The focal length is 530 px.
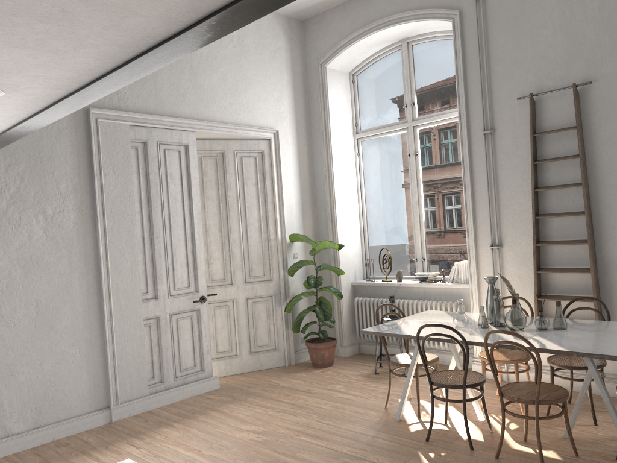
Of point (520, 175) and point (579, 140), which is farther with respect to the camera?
point (520, 175)

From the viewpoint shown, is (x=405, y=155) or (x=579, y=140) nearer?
(x=579, y=140)

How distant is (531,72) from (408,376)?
10.1ft

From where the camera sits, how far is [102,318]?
196 inches

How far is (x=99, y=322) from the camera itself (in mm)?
4958

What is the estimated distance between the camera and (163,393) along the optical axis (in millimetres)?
5367

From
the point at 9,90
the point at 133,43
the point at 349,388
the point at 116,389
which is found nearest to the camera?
the point at 133,43

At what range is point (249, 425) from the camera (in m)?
4.63

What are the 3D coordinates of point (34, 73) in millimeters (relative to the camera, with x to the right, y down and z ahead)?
(-1270, -753, 2472)

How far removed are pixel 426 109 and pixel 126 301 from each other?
13.3 ft

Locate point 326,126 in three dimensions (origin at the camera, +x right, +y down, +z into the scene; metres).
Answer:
(0.24, -1.41, 6.89)

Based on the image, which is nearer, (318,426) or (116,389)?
(318,426)

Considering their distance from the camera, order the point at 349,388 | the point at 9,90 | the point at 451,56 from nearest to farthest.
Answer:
the point at 9,90, the point at 349,388, the point at 451,56

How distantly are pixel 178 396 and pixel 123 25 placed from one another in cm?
430

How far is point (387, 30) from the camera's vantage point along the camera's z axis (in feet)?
20.4

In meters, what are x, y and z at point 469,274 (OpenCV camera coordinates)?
(1.69, 0.40, 5.62)

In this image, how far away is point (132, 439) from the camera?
14.7ft

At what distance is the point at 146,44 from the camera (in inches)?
87.0

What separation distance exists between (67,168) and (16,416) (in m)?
2.15

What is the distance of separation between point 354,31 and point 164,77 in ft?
7.92

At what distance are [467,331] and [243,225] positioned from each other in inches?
126

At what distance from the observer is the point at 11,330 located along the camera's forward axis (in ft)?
14.5

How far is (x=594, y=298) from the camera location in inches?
178
